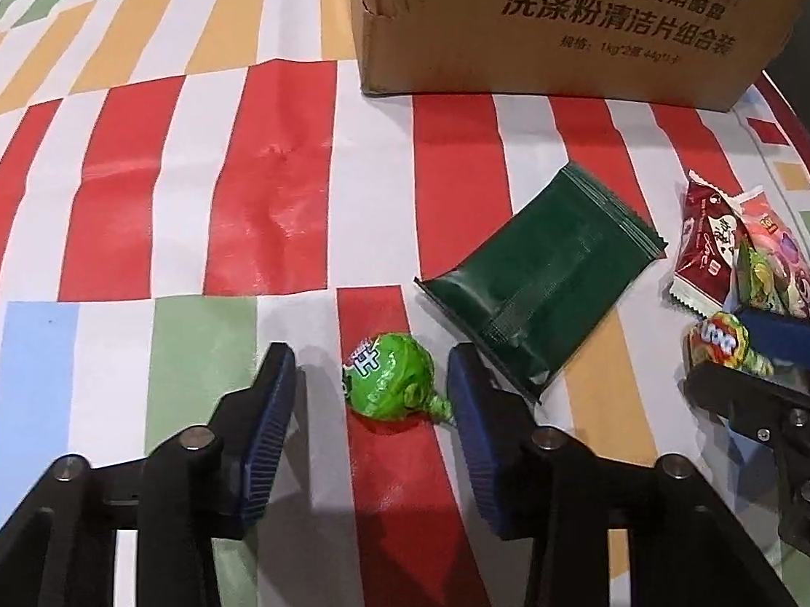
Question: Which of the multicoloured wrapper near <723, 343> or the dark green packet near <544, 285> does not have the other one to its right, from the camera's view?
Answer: the multicoloured wrapper

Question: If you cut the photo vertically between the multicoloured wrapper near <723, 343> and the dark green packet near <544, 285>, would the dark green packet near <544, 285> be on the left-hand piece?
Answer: yes

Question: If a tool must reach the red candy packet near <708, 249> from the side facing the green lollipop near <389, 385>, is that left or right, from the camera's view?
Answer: left

